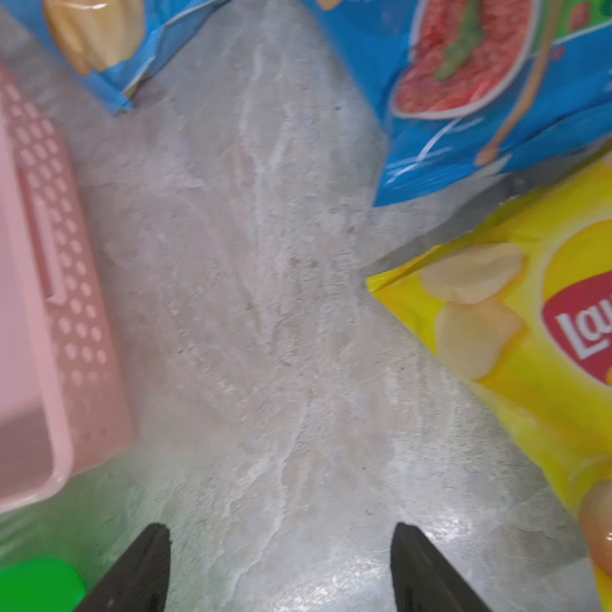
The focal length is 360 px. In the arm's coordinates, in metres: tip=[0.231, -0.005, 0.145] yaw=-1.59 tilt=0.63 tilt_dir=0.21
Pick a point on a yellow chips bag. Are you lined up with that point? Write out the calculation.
Yellow chips bag: at (611, 309)
Where the gripper would land if lowered vertically: (319, 452)
Offset right in the picture ≈ 0.129 m
Offset up in the picture ≈ 0.068 m
Picture right, in the arm's axes = (cos(yaw), sin(yaw)) = (cos(-1.59), sin(-1.59)) = (-0.019, -1.000)
Picture up, in the arm's axes = (-sin(yaw), cos(yaw)) = (1.000, -0.019)
Move = offset right · picture right + offset up · picture up = 0.129 · (-0.019, -1.000) + 0.068 · (1.000, -0.019) = (0.066, -0.130) m
New position = tip + move = (0.231, -0.005) + (0.066, -0.130) = (0.297, -0.135) m
Distance to move = √(0.066² + (-0.130)²) = 0.146 m
Lined up (within 0.02 m)? 0.146 ≥ 0.02, so no
